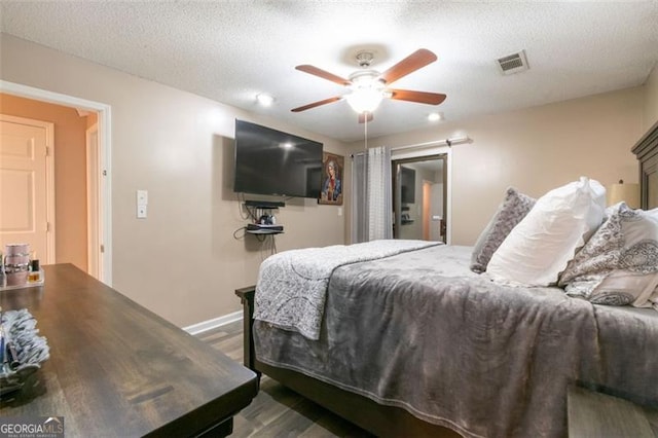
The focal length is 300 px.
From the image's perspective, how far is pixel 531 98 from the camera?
3010 millimetres

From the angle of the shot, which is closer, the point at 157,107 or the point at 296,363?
the point at 296,363

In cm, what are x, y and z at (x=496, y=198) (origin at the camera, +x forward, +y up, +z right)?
(353, 24, 200)

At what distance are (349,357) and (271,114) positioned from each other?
3.01 meters

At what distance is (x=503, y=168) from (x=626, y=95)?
1.17 meters

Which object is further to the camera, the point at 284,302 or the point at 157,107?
the point at 157,107

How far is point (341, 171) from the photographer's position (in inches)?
192

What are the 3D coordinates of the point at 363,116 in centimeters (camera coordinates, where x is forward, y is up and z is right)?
(305, 106, 36)

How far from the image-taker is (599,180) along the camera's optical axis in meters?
2.96

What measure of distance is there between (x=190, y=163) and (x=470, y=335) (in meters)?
2.86

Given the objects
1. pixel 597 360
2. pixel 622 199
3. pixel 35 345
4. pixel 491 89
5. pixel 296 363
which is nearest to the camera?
pixel 35 345

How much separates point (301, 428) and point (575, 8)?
2.86 meters

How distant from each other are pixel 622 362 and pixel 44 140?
15.5 feet

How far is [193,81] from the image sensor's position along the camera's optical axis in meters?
2.72

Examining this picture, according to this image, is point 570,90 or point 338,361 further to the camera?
point 570,90

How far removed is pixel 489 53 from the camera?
7.16ft

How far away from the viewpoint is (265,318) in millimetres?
1837

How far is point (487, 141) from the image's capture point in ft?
11.7

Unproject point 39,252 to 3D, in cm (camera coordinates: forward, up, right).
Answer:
(311, -35, -305)

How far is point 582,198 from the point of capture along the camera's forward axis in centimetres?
120

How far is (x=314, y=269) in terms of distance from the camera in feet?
5.57

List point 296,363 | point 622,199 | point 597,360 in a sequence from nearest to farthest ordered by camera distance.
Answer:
point 597,360 → point 296,363 → point 622,199

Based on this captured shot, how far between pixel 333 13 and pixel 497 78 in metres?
1.66
